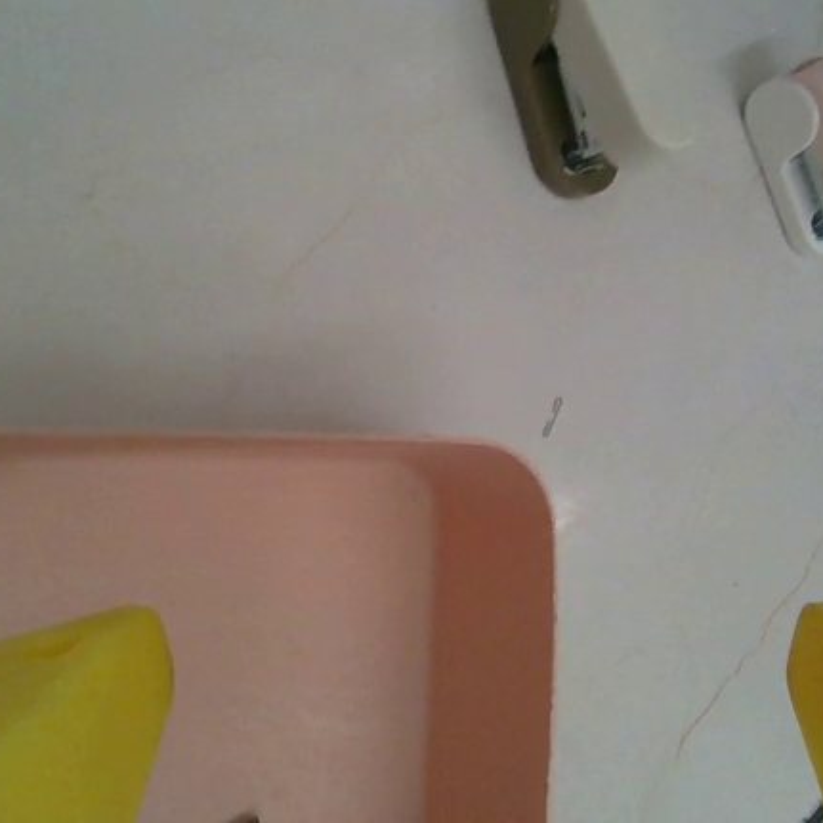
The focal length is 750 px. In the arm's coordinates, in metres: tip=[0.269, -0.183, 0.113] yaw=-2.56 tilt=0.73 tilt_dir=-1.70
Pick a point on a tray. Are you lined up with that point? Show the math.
Tray: pixel (495, 633)
Where the gripper would land if lowered straight down: (277, 543)
Error right in the image ~ 0.046 m
Error up in the image ~ -0.022 m
Image right, in the arm's axes = (cos(yaw), sin(yaw)) = (cos(-2.56), sin(-2.56)) = (-0.836, -0.549)
Image up, in the arm's axes = (-sin(yaw), cos(yaw)) = (0.549, -0.836)
Move = error right * image right + error up * image up = 0.046 * (-0.836, -0.549) + (-0.022) * (0.549, -0.836) = (-0.051, -0.007) m
New position = tip + move = (0.269, -0.183) + (-0.051, -0.007) = (0.218, -0.190) m
Distance to move = sqrt((-0.051)**2 + (-0.007)**2) = 0.051 m
Lined up (within 0.02 m)? 0.051 >= 0.02, so no
